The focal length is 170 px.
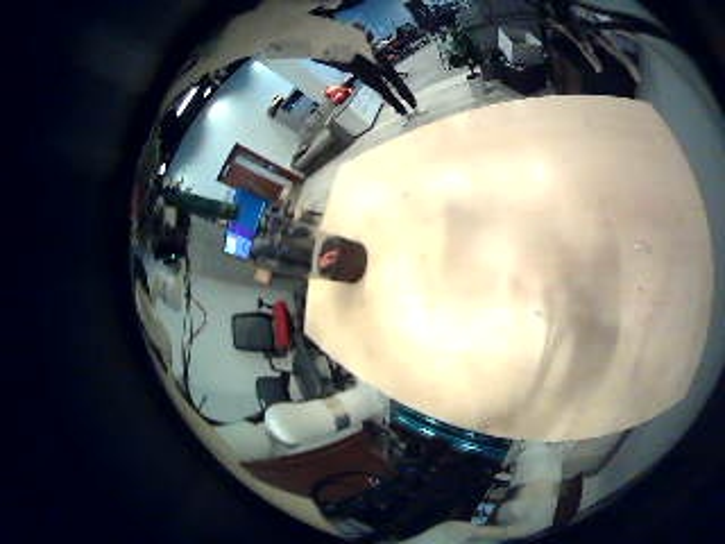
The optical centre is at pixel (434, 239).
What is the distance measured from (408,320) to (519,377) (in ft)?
0.766

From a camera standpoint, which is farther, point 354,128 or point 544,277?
point 354,128

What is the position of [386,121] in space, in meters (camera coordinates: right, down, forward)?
(-0.721, -1.751, 2.148)

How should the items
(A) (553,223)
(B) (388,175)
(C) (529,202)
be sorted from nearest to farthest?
(A) (553,223) < (C) (529,202) < (B) (388,175)

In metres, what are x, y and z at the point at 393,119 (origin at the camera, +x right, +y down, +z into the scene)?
(-0.599, -1.723, 2.076)

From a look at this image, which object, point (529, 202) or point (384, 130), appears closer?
point (529, 202)

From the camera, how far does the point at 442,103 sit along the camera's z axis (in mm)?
1669

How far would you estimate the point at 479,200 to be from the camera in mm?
327

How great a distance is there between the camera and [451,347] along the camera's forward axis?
0.274 metres

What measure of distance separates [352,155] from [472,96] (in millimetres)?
1902

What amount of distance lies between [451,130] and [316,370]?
5.252 feet

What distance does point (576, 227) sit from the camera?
228 mm

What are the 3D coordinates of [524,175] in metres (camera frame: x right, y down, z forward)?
(0.173, -0.124, 0.294)

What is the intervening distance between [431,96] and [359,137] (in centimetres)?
136.8

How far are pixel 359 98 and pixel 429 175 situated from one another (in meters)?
2.817

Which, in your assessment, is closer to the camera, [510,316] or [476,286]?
[510,316]

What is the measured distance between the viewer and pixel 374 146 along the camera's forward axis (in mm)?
2051

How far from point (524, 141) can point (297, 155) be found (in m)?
4.347

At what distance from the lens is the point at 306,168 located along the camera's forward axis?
3.057 m

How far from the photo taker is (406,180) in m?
0.446

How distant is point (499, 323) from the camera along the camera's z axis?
0.250 metres

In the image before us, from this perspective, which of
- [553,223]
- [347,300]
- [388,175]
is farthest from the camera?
[388,175]

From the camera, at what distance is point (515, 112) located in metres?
0.339
